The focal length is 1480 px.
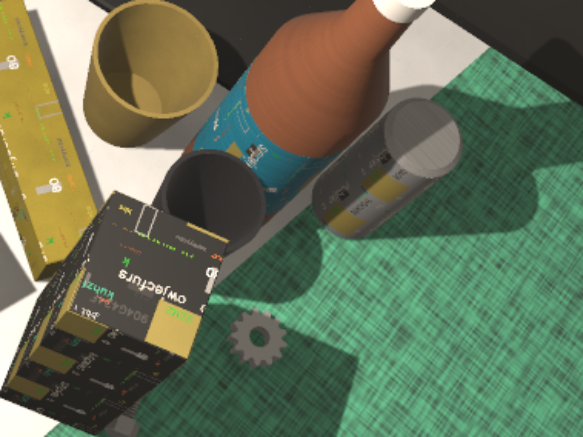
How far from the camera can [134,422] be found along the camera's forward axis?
91.4cm

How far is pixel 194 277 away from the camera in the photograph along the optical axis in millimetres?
749

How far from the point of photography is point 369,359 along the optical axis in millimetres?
1004

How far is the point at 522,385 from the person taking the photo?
1038mm

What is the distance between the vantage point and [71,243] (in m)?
0.913

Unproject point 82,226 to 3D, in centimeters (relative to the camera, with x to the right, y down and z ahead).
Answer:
(-13.1, 0.5, 91.9)

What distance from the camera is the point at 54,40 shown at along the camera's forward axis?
99.8 cm

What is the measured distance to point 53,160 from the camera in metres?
0.926

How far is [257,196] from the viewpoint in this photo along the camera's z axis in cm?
89.4

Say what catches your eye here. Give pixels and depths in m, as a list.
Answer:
- bottle [319,83]: 0.809 m
- can [388,168]: 0.918 m

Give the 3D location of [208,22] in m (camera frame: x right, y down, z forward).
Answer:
(-0.058, -0.137, 1.032)
